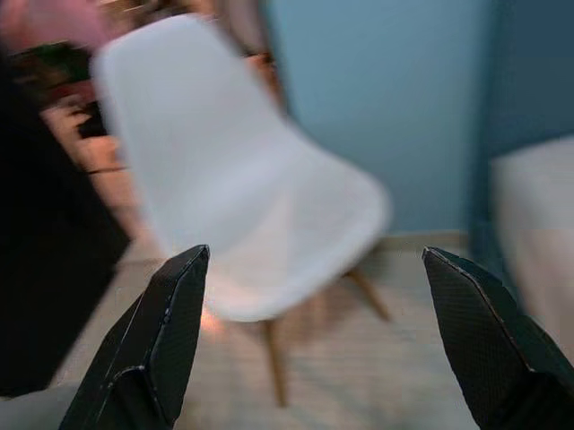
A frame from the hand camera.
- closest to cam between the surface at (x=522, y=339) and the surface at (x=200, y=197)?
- Going with the surface at (x=522, y=339).
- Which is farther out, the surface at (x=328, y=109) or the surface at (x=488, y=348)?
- It would be the surface at (x=328, y=109).
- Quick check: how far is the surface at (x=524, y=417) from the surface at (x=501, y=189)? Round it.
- Somewhere around 81 centimeters.
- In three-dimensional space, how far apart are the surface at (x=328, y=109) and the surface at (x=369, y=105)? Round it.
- It's about 10 centimeters.
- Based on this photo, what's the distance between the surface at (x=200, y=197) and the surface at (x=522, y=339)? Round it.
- The distance is about 80 centimeters.
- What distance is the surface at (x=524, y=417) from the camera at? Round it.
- Its depth is about 7 centimeters.
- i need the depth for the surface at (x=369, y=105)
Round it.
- Looks like 86 centimeters.
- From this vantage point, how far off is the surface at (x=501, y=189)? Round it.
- The camera is 76 centimeters from the surface at (x=501, y=189).
